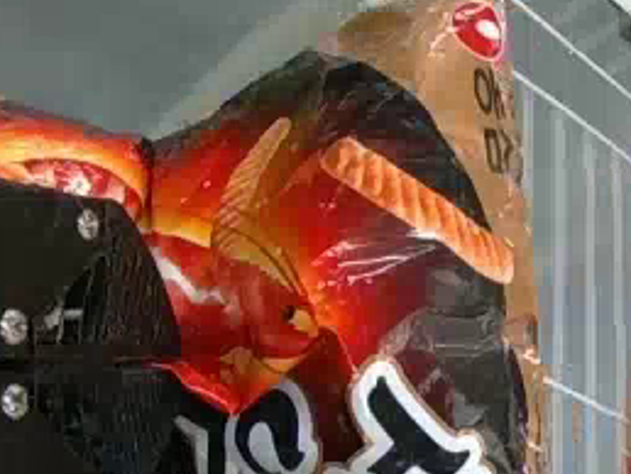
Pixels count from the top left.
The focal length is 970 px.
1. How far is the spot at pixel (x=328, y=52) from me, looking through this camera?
It's roughly 22.6 centimeters from the lens.
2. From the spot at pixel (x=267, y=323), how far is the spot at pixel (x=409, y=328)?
My estimate is 2.7 centimeters.
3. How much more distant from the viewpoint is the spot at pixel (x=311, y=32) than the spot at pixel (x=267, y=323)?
by 32.2 centimeters
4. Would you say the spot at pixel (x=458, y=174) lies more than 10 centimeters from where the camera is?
Yes
